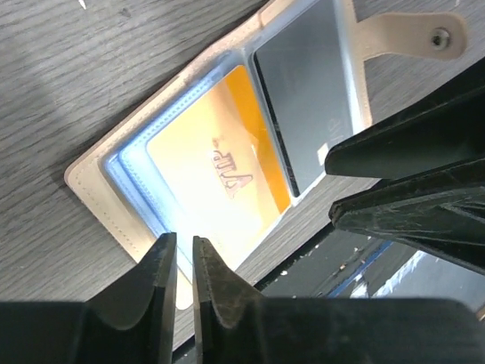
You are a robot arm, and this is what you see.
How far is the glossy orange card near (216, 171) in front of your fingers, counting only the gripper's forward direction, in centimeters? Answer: 3.4
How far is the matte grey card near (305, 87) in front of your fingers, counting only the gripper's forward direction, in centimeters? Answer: 7.5
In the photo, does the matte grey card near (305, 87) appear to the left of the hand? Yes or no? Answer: no
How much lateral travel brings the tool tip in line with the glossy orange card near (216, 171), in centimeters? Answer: 1.5 right
